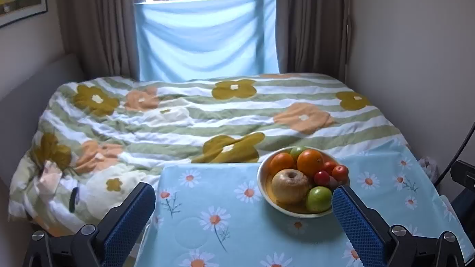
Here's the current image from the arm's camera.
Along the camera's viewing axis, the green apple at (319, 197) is 34.9 centimeters out.
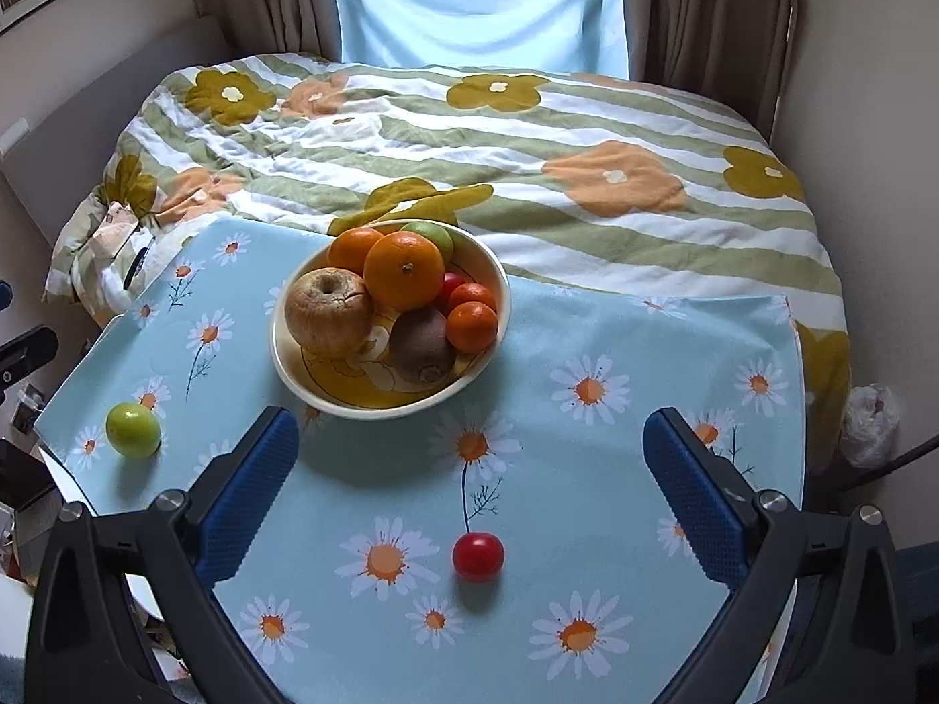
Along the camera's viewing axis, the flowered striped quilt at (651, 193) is 70.9 centimeters out.
